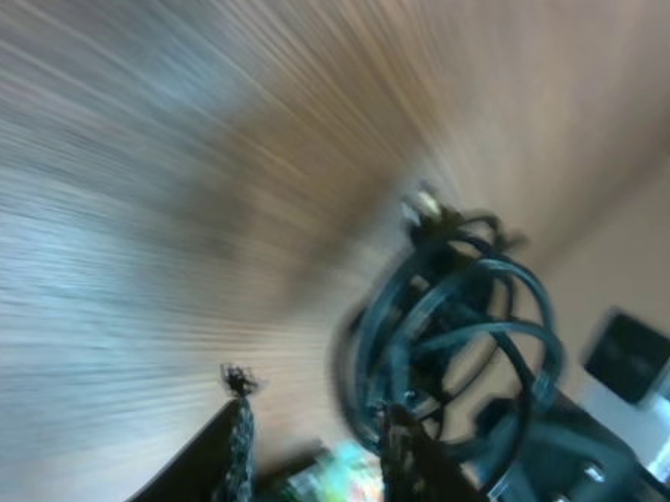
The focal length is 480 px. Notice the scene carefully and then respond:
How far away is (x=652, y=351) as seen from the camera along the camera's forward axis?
0.817 ft

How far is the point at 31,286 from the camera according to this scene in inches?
5.29

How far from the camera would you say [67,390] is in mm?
182

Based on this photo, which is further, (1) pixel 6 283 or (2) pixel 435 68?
(2) pixel 435 68

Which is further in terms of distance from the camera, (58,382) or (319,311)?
(319,311)

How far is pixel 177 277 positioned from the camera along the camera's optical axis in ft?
0.580

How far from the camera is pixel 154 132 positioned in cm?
12.5

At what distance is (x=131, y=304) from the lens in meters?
0.170

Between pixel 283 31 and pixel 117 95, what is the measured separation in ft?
0.155

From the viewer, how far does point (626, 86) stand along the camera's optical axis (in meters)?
0.376

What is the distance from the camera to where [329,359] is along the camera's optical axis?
1.267 feet

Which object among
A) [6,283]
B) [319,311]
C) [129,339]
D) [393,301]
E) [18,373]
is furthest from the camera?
[319,311]

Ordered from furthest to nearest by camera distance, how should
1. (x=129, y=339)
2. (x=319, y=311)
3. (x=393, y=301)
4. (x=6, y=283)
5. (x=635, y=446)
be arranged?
(x=319, y=311) > (x=635, y=446) > (x=393, y=301) > (x=129, y=339) > (x=6, y=283)

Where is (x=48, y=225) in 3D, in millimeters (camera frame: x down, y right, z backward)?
(-7, -75, -124)

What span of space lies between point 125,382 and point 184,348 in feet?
0.093

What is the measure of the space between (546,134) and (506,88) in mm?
107

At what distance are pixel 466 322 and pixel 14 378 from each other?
0.174 meters

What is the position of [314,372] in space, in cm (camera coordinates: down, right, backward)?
(9.8, -1.6, -38.6)

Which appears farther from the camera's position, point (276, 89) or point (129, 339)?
point (129, 339)

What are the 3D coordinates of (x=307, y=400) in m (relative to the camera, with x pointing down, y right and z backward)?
(0.136, -0.025, -0.435)

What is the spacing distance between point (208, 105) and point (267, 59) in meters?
0.021

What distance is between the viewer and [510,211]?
0.421m

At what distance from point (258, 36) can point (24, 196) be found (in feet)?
0.231
